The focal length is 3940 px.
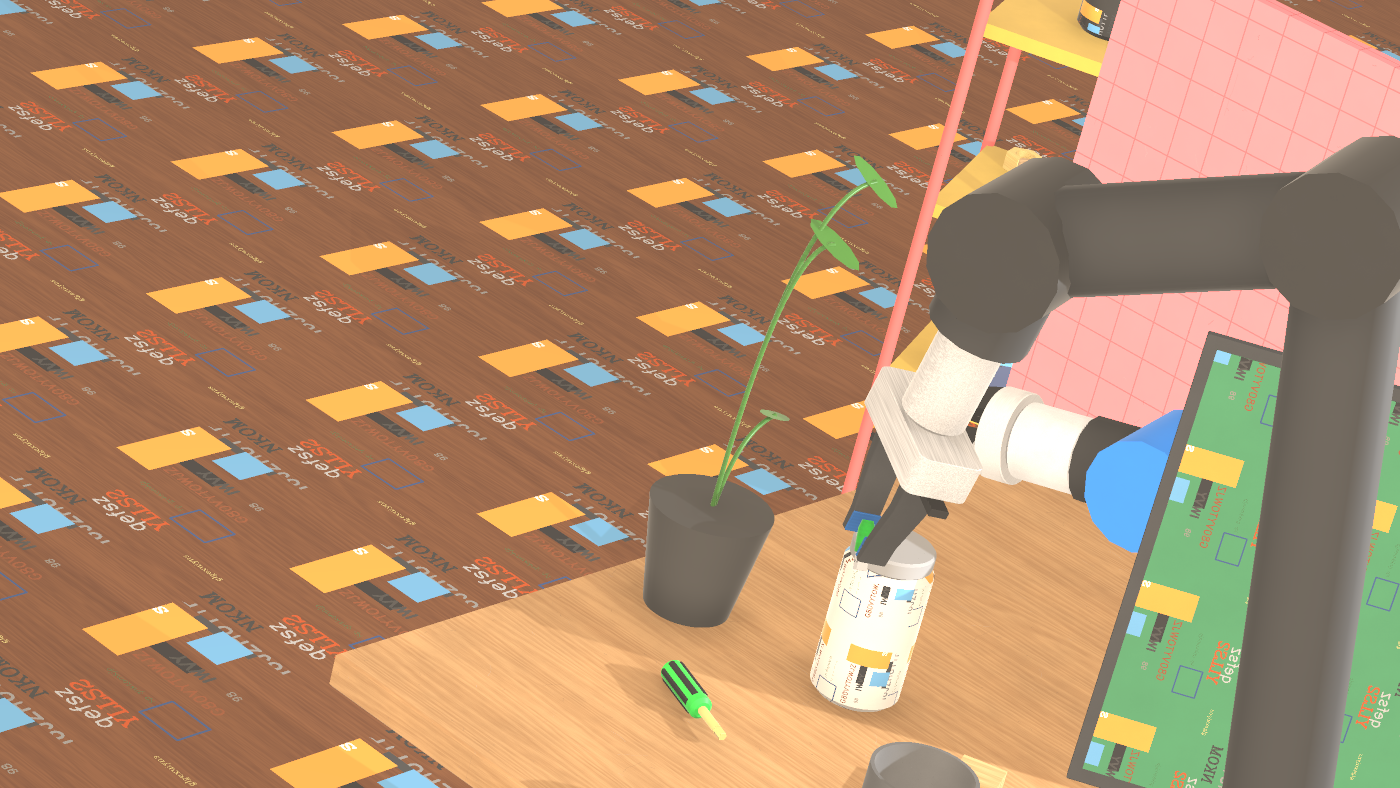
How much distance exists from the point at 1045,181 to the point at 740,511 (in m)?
0.747

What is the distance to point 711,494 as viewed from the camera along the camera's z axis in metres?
3.217

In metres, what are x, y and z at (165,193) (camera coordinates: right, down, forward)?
(-0.747, -0.280, 5.514)

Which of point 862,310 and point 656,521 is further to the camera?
point 862,310

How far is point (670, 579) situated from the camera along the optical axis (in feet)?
10.455

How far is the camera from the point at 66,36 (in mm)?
5940

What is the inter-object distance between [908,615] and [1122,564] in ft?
1.443

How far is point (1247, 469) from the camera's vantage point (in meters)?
2.728

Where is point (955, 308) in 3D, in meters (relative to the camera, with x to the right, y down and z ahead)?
(0.163, -0.055, 2.515)

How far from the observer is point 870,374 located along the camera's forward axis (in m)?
5.522

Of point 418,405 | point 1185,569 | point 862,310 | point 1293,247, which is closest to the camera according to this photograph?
point 1293,247

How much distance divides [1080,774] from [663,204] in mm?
3121

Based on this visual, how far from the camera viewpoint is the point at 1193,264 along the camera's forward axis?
2446mm

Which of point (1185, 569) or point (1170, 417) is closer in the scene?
point (1185, 569)

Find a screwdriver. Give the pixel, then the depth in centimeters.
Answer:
[690, 694], 307.2 centimeters

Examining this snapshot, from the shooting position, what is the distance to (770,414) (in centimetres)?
321.6

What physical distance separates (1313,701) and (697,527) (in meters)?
0.771

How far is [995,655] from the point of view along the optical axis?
3285mm
